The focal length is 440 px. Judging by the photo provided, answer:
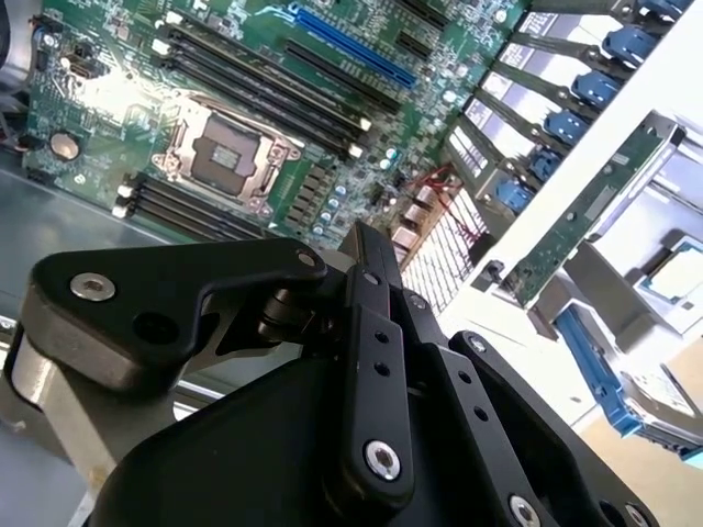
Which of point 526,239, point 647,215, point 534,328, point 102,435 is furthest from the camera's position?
point 647,215

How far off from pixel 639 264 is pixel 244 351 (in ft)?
1.39

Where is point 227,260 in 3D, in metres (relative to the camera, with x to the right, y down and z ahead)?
(-0.026, 0.000, 0.091)

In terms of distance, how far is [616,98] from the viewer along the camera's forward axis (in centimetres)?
17.3

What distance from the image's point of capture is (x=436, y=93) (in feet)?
1.03

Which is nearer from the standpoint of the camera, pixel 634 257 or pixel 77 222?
pixel 77 222

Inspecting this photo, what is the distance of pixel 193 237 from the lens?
37.6 centimetres

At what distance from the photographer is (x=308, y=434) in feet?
0.23

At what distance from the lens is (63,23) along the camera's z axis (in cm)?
29.2

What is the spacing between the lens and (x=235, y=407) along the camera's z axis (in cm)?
6.8

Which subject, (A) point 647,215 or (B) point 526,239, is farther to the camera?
(A) point 647,215

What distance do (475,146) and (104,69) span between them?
263mm

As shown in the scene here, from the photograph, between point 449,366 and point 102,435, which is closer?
point 102,435

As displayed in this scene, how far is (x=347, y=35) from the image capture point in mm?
294

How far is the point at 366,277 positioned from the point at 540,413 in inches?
2.09

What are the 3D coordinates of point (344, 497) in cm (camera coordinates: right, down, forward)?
(-0.1, 3.2, 5.8)

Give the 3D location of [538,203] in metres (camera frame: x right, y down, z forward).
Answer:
(0.086, -0.027, 0.197)

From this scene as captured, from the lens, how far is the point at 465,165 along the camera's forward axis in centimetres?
27.0

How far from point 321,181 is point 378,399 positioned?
0.29m

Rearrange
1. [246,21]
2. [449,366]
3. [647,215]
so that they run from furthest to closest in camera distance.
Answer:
[647,215] → [246,21] → [449,366]

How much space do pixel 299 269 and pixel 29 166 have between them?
13.82 inches

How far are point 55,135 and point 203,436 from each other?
1.170ft

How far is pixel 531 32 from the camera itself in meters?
0.28
